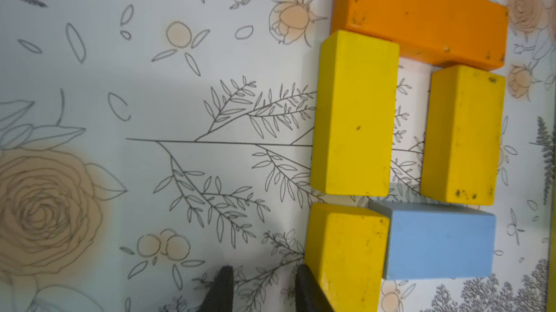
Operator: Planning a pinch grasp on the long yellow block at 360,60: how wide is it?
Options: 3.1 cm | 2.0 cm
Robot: 3.1 cm
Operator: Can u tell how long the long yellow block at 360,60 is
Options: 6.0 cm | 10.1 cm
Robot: 6.0 cm
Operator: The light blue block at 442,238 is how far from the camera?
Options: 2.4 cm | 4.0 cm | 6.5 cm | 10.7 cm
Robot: 10.7 cm
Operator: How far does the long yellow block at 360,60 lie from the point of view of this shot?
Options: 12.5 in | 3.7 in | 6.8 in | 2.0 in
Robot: 3.7 in
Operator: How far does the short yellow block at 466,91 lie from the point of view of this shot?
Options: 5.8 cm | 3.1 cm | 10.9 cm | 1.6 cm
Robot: 10.9 cm
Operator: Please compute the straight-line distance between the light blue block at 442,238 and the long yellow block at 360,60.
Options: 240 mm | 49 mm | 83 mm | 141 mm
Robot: 83 mm
